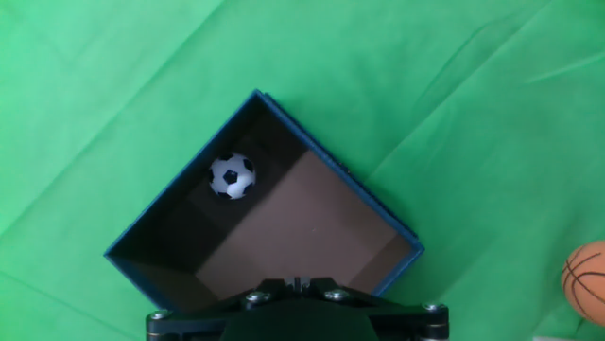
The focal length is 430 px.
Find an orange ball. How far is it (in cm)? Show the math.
Location: (589, 278)
Endpoints: (583, 245), (583, 316)
Apparent size = 316 - 245 = 71 px
Real size ≈ 5.0 cm
Distance from the camera = focal length × real size / apparent size = 430 × 5.0 / 71 = 30.3 cm
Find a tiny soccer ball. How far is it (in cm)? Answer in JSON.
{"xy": [232, 177], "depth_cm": 30.3}
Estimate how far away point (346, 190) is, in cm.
33.6
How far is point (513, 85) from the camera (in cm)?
33.3
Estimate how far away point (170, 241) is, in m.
0.341
